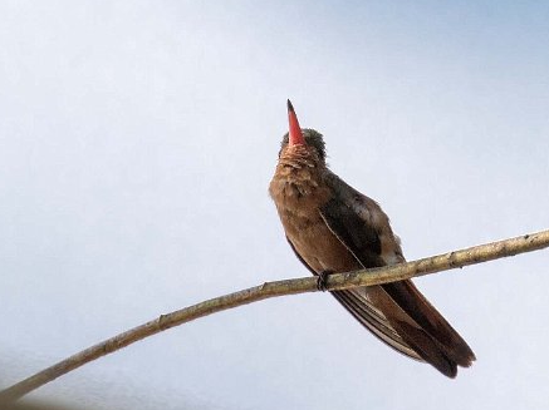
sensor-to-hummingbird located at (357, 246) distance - 40.2 cm
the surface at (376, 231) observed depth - 41.2 cm
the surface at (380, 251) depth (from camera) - 41.1 cm
